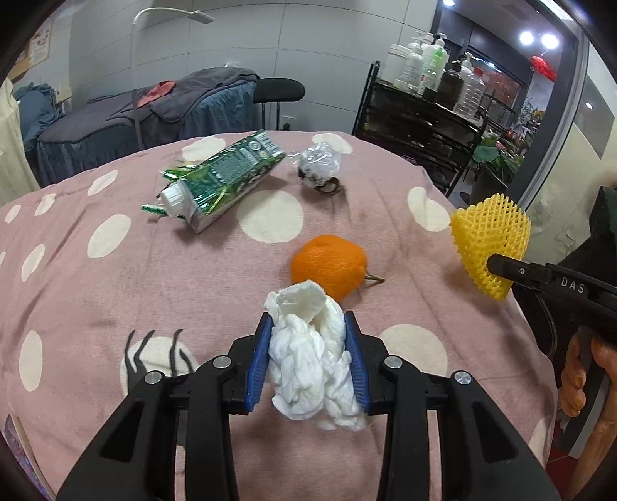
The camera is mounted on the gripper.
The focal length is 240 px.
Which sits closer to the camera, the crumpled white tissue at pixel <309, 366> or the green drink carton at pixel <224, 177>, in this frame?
The crumpled white tissue

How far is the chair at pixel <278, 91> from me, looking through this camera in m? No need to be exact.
0.90 meters

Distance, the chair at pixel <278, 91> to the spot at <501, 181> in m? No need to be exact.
1.75 meters

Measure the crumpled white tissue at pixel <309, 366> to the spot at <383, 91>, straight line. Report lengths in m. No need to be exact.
0.65 meters

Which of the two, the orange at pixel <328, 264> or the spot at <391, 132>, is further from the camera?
The spot at <391, 132>

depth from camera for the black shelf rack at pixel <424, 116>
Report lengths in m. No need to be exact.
0.50 meters

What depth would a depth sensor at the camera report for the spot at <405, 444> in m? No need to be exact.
0.04 meters

